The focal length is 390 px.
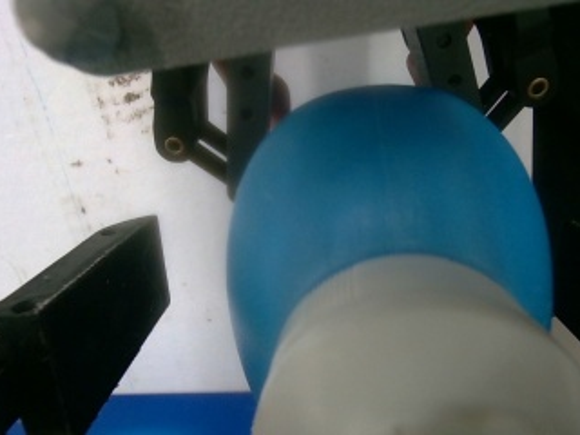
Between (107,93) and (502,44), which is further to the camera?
(107,93)

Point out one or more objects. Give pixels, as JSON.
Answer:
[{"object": "white cap", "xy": [421, 363]}]

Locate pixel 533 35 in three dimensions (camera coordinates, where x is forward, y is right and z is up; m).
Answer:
(0.068, 0.044, 0.033)

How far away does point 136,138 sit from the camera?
0.259m

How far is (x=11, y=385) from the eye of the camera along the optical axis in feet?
0.259

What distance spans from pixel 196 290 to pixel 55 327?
0.208 m

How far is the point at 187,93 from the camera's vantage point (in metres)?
0.080

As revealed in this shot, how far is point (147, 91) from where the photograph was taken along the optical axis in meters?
0.249

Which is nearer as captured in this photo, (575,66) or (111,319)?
(111,319)

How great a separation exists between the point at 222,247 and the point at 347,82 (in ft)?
0.441

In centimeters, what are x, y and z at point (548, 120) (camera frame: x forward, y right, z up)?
(29.9, 20.6, 7.7)

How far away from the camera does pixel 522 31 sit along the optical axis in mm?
67

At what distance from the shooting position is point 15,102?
10.39 inches

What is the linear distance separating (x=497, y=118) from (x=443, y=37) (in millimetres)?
25

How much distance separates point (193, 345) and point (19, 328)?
235 millimetres

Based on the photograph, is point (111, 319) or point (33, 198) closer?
point (111, 319)

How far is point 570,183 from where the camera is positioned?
0.308 m

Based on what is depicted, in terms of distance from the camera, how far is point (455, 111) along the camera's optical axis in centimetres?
7.9
